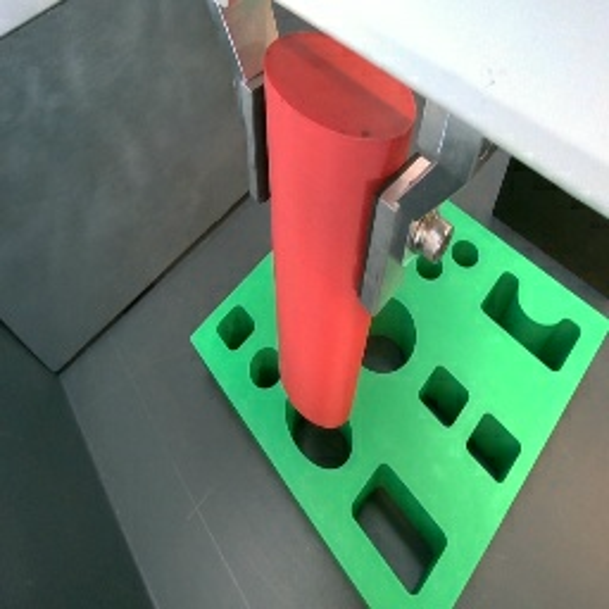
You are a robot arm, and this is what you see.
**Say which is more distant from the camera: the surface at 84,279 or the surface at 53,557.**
The surface at 84,279.

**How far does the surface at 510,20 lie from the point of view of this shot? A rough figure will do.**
Approx. 63 millimeters.

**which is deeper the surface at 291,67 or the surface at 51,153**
The surface at 51,153.

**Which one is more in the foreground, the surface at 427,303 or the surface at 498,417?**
The surface at 498,417.

